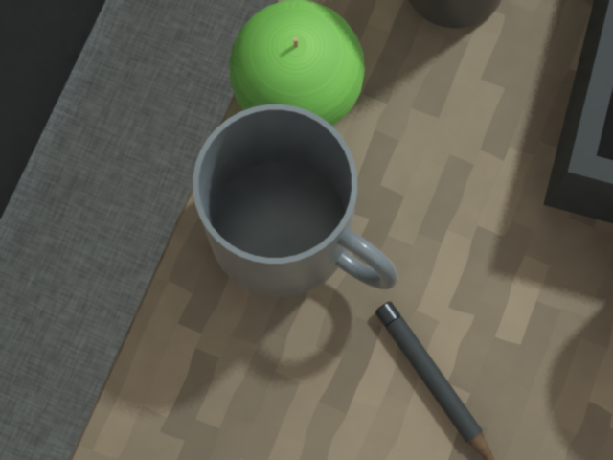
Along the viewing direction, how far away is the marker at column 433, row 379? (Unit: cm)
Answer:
About 72.4 centimeters from the camera.
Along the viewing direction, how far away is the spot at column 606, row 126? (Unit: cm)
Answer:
About 76.7 centimeters from the camera.
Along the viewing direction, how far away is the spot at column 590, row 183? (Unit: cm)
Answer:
About 69.5 centimeters from the camera.
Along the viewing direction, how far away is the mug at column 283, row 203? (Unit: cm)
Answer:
About 75.6 centimeters from the camera.
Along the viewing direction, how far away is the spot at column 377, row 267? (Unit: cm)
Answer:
About 66.7 centimeters from the camera.
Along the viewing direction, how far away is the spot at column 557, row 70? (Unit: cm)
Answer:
About 77.9 centimeters from the camera.
